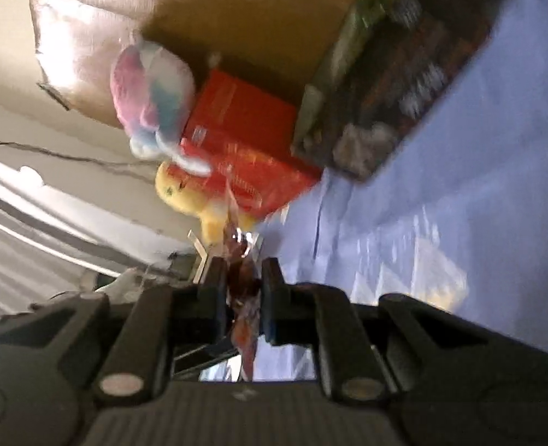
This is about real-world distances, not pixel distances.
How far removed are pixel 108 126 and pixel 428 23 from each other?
2.428 ft

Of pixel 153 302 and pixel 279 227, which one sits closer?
pixel 153 302

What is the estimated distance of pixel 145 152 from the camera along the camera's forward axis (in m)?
0.64

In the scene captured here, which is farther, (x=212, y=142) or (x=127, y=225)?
(x=127, y=225)

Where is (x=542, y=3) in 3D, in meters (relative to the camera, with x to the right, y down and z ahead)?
(0.182, -0.135, 0.195)

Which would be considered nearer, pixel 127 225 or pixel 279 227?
pixel 279 227

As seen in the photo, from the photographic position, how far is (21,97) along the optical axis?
790 mm

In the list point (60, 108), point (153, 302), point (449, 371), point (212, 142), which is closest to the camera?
point (449, 371)

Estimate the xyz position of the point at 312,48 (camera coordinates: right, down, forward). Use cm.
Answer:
(5.3, -22.8, 50.1)

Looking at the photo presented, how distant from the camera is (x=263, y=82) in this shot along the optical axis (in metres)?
0.59

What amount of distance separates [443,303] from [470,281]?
0.02 metres

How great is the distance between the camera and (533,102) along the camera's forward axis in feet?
0.64

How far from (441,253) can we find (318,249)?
20.4 cm

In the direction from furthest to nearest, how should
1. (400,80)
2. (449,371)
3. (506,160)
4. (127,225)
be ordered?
1. (127,225)
2. (400,80)
3. (506,160)
4. (449,371)

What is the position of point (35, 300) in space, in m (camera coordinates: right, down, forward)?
(-1.289, 0.461, 1.931)

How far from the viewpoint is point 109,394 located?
56 millimetres

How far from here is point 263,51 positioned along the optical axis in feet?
1.73

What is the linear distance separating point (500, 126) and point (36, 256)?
2.27m

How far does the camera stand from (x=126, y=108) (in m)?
0.51

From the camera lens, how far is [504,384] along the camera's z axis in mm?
58

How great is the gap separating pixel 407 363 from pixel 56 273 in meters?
2.28

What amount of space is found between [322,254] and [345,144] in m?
0.12

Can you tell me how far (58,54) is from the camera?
0.62m
